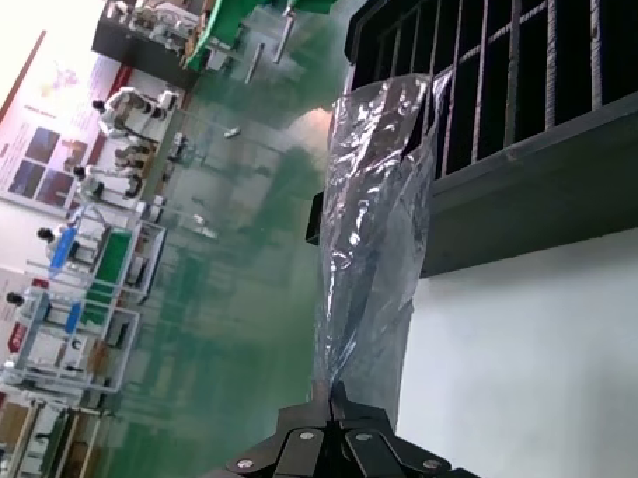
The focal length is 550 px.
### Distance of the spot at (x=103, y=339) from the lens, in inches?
248.7 in.

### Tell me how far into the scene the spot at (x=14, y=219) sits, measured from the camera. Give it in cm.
710.4 cm.

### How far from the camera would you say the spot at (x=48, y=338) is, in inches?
251.6 in.

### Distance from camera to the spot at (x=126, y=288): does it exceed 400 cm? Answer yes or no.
Yes.

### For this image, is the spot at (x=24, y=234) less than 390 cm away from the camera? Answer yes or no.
No.

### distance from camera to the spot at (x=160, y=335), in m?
5.524 m.

